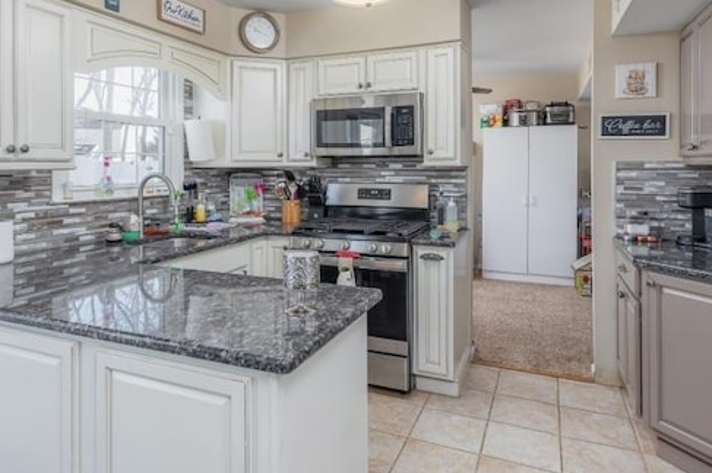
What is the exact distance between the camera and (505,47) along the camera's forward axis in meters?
4.82

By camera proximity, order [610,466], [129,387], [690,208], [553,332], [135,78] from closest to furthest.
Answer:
[129,387] < [610,466] < [690,208] < [135,78] < [553,332]

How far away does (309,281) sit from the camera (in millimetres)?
1633

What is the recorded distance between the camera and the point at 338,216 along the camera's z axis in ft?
12.6

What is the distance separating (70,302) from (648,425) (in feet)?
8.21

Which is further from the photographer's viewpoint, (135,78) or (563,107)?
(563,107)

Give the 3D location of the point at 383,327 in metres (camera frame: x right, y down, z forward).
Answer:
(0.17, 0.55, 3.12)

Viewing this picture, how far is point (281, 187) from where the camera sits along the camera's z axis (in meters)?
3.92

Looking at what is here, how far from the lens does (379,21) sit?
3425 mm

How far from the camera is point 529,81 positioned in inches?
249

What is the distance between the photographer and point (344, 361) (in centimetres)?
153

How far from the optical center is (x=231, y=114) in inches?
142

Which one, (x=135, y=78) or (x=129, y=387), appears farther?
(x=135, y=78)

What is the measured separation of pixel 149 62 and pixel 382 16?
5.00ft

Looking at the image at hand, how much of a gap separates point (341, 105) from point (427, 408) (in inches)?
80.0

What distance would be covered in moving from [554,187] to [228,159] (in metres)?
3.90

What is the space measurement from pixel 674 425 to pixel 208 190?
3.21 metres

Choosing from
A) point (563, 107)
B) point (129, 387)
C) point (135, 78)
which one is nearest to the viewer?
point (129, 387)

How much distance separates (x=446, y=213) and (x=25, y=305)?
2.59m

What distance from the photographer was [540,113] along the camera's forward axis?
590cm

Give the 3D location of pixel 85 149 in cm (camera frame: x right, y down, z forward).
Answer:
(-155, -50, 292)

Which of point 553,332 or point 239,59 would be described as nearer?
point 239,59

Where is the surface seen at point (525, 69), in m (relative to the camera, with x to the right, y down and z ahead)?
(1.94, -1.92, 5.85)
